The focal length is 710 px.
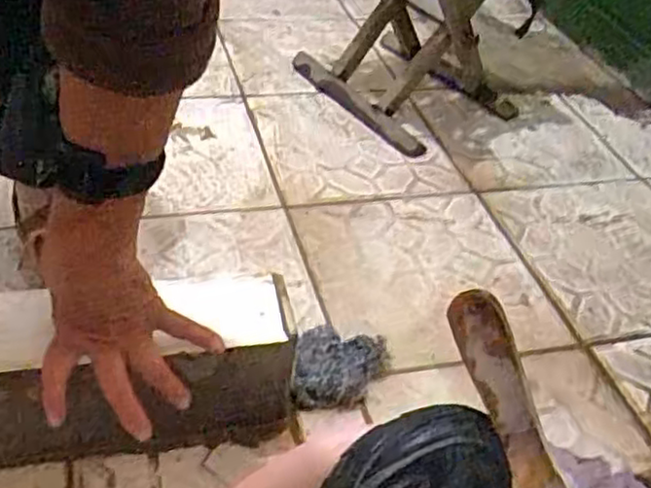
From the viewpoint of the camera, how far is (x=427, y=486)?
0.436 m

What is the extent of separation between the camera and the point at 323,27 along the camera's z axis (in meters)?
1.232

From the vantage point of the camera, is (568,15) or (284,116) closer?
(284,116)

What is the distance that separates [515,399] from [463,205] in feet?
1.515

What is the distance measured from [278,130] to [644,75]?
60.1 centimetres

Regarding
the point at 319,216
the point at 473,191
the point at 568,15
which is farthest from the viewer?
the point at 568,15

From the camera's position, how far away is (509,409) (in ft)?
1.518

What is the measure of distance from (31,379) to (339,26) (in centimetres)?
90.8

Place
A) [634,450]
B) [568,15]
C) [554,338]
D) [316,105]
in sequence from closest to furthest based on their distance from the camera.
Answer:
1. [634,450]
2. [554,338]
3. [316,105]
4. [568,15]

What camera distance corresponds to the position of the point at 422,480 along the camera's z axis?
1.434 feet

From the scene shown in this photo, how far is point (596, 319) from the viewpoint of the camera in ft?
2.542

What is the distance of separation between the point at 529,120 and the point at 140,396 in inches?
29.71

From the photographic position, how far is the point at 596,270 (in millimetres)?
834

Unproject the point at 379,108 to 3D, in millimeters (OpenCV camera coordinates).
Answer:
(76, -191, 993)

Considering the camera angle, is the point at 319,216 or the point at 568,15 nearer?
the point at 319,216

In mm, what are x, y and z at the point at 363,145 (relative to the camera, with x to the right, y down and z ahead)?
(51, -134, 957)

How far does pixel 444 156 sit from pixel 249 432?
0.512 m

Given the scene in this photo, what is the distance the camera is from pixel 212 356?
524 millimetres

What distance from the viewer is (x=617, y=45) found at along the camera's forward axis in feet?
3.905

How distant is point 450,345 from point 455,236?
7.09 inches

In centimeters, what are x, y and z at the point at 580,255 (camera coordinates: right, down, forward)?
(29.9, 1.3, 85.4)

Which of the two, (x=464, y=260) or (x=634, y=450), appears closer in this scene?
(x=634, y=450)

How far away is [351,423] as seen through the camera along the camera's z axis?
0.648 metres
